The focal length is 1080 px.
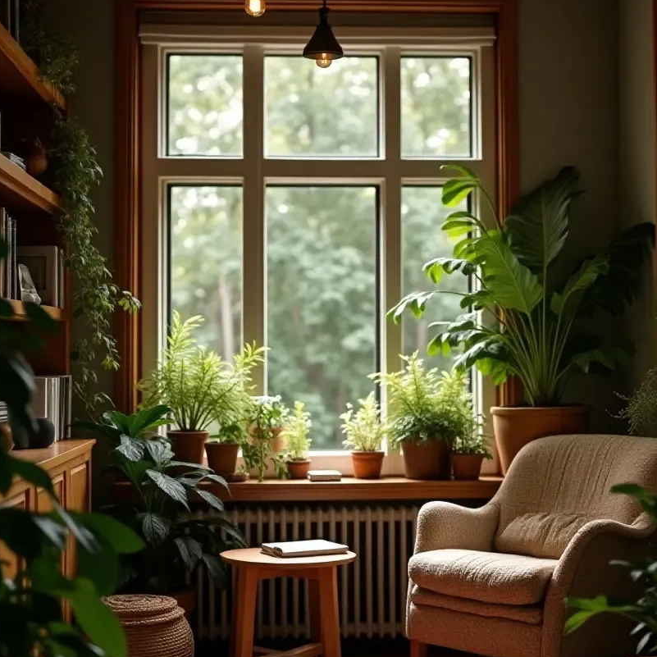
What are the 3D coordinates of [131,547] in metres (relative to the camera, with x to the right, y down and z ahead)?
(-0.44, 0.49, 2.40)

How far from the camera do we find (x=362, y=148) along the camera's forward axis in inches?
206

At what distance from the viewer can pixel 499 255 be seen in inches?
182

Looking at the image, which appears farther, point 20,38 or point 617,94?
point 617,94

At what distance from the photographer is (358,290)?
5.26 m

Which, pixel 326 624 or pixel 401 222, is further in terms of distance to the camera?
pixel 401 222

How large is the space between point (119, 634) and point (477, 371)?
317 centimetres

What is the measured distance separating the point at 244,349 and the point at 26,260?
1084 mm

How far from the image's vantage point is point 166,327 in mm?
5172

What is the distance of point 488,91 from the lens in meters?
5.23

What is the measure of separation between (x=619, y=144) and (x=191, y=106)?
6.76ft

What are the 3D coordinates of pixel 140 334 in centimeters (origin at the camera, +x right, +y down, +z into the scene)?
(-89, 3, 510)

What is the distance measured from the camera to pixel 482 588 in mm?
3873

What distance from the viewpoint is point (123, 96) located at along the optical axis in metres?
5.05

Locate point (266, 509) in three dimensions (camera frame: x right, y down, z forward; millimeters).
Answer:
(-283, 823, 4874)

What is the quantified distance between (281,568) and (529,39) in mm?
2789

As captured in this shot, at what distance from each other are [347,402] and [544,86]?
1.78 m

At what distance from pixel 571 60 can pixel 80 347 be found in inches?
105

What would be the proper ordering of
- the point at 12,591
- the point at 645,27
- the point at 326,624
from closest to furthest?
the point at 12,591, the point at 326,624, the point at 645,27

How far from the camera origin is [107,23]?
507 cm

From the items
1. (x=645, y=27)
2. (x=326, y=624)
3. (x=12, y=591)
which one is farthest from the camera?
(x=645, y=27)

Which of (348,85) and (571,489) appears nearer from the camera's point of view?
(571,489)

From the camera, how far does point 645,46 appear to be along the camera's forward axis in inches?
190
